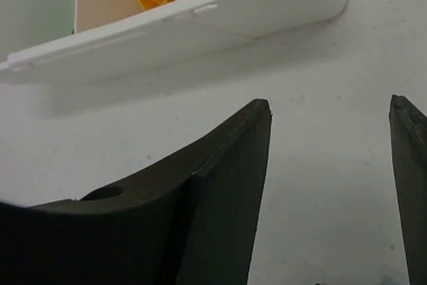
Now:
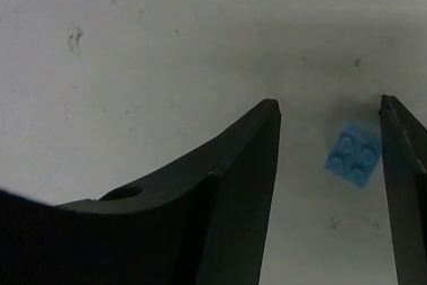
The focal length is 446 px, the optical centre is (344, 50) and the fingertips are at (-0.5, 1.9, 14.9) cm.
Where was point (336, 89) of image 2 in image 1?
[382, 263]
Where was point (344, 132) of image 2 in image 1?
out of view
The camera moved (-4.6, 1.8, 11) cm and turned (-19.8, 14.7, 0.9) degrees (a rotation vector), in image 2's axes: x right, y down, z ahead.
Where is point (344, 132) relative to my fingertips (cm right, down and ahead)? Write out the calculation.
In image 1: out of view, so can't triangulate
Depth: about 14.8 cm
Right of the camera = (x - centre x) * depth / focal length = (344 - 344) * 14.8 / 446 = 0.0 cm
Down from the camera = (y - centre y) * depth / focal length = (132 - 50) * 14.8 / 446 = 2.7 cm
From the fingertips = (right, down, depth) - fingertips = (0.0, 2.7, 14.8) - (-0.5, 1.9, 14.9) = (0.5, 0.8, -0.1) cm
Between the fingers? yes
